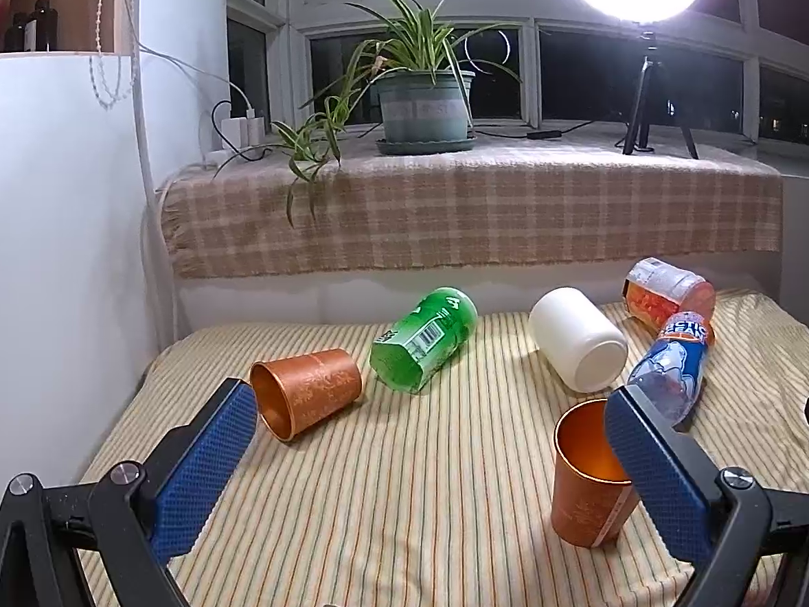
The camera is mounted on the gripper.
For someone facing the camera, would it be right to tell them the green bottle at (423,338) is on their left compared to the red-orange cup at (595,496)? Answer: no
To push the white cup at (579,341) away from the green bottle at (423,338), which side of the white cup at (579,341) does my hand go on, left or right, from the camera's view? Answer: left
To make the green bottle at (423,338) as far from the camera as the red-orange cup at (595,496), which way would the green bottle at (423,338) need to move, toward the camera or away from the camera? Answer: toward the camera
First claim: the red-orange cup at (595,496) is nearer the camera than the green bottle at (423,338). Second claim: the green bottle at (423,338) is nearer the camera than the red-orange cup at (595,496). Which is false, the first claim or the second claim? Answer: the second claim
